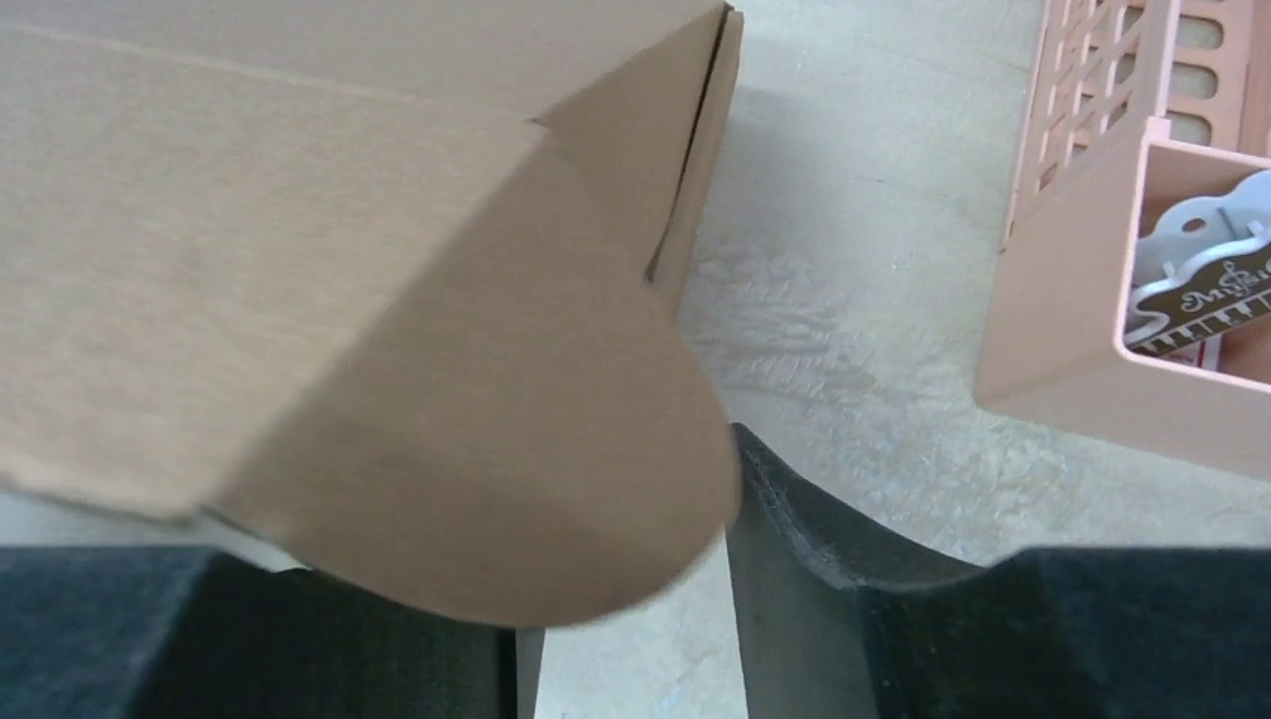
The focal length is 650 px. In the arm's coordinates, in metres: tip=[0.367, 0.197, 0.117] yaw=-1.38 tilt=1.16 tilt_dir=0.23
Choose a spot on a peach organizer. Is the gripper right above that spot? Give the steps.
Peach organizer: pixel (1145, 135)
Where the gripper would land: (672, 479)
Gap right in the image ≈ 0.136 m
Gap up in the image ≈ 0.082 m
Image right, in the arm's axes = (cos(yaw), sin(yaw)) = (cos(-1.38), sin(-1.38)) = (0.190, -0.982)
Image up, in the arm's axes = (-sin(yaw), cos(yaw)) = (0.982, 0.190)
Move = gap right · image right + gap up · image up = 0.136 · (0.190, -0.982) + 0.082 · (0.982, 0.190) = (0.106, -0.118) m
Goal = tip + move = (0.367, 0.197) + (0.106, -0.118) = (0.473, 0.079) m
Distance to move = √(0.106² + (-0.118)²) = 0.159 m
Lined up (within 0.02 m)? 0.159 ≥ 0.02, so no
